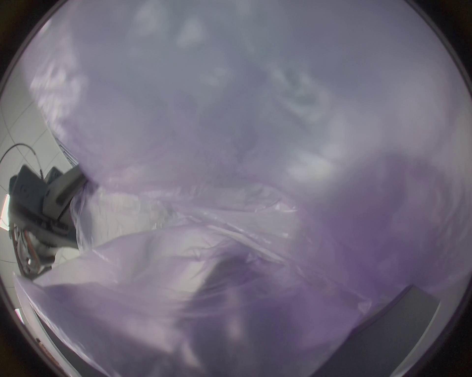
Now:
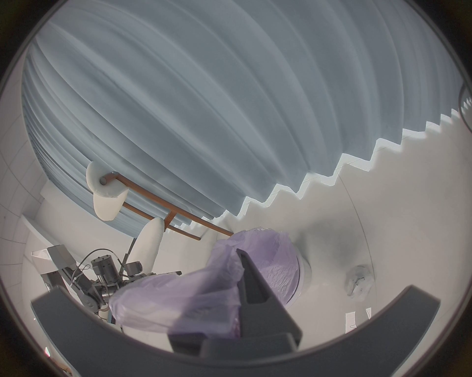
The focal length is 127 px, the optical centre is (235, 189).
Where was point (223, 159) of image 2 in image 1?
[252, 83]
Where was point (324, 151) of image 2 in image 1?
out of view
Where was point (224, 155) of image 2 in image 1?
[252, 77]
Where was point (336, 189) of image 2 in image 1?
out of view
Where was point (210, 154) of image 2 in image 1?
[230, 76]
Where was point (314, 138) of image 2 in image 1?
out of view
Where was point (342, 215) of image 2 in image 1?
out of view
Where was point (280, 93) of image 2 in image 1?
out of view
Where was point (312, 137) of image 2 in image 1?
out of view
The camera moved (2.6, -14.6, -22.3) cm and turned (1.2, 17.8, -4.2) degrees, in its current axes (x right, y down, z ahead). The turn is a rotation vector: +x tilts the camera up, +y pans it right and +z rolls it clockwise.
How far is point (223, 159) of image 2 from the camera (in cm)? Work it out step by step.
In image 1: (252, 83)
Lens distortion: too large to triangulate
Depth ≈ 49.5 cm
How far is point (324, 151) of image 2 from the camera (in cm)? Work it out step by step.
In image 1: out of view, so can't triangulate
Depth ≈ 39.8 cm
